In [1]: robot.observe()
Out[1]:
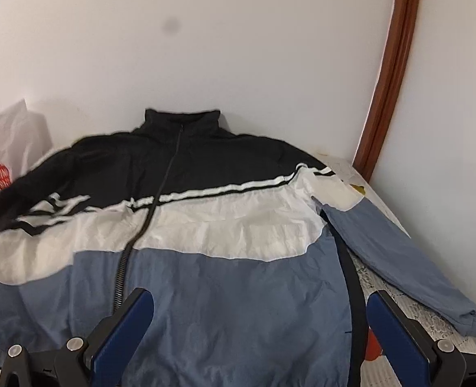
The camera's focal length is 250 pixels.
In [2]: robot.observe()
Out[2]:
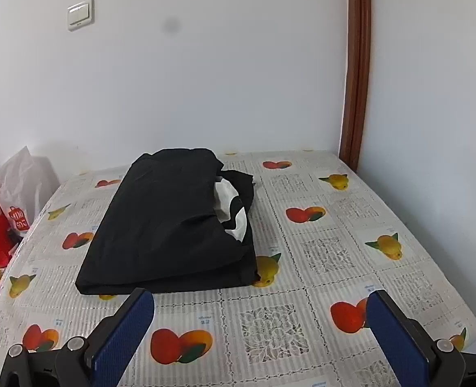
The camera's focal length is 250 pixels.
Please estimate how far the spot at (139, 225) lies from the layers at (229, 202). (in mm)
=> 152
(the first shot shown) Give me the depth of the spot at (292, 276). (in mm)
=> 308
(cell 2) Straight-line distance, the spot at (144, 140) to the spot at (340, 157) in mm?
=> 627
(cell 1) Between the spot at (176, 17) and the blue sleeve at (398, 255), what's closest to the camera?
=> blue sleeve at (398, 255)
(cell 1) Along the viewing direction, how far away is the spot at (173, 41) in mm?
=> 542
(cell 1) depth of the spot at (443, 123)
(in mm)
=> 419
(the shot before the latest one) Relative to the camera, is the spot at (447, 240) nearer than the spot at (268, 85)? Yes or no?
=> Yes.
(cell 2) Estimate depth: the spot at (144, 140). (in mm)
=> 714
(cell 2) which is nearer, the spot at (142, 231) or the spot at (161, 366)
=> spot at (161, 366)
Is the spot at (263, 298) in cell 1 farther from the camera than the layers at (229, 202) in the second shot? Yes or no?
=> No.
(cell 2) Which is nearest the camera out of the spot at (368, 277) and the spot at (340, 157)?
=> spot at (368, 277)
